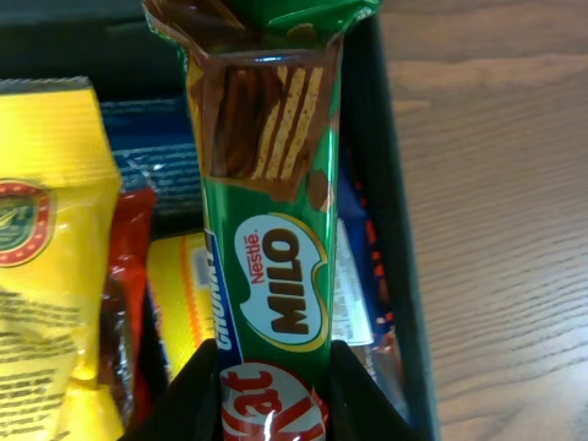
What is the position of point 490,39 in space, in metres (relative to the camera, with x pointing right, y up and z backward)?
(0.108, 0.100, -0.225)

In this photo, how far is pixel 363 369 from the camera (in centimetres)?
7.8

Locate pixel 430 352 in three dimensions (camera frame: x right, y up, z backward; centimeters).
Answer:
(7.4, -7.2, -22.1)

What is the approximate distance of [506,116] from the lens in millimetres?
229

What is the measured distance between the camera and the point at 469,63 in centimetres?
22.2

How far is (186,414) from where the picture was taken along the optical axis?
0.060 m

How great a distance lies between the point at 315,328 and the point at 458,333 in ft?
0.577

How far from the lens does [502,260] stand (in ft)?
0.761

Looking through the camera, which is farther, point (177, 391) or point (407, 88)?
point (407, 88)

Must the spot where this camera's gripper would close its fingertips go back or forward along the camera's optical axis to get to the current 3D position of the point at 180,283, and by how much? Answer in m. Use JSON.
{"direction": "forward", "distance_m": 0.036}

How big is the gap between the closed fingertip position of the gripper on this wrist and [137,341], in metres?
0.067

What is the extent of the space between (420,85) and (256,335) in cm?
18.1

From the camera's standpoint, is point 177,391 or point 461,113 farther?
point 461,113

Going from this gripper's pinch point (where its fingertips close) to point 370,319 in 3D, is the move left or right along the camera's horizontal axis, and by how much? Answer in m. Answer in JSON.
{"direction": "right", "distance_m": 0.035}

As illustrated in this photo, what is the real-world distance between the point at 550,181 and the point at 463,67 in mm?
86

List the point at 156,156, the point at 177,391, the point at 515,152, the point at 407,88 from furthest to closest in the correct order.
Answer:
the point at 515,152 > the point at 407,88 > the point at 156,156 > the point at 177,391

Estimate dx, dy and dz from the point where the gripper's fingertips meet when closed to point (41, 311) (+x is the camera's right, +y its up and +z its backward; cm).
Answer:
(-5.8, 1.1, -0.2)

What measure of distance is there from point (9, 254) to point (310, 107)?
8.3cm

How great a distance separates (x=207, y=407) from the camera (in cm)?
7.1

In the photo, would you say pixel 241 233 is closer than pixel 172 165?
Yes

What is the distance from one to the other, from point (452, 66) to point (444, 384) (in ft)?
0.569

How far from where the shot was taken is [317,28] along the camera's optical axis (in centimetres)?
7.1

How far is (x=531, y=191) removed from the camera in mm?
236

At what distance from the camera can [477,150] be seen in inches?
8.84

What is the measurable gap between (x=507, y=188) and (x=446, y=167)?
0.042 m

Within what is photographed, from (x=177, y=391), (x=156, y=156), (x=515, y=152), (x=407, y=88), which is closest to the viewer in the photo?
(x=177, y=391)

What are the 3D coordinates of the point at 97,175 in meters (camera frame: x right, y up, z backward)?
(-0.051, 0.012, -0.101)
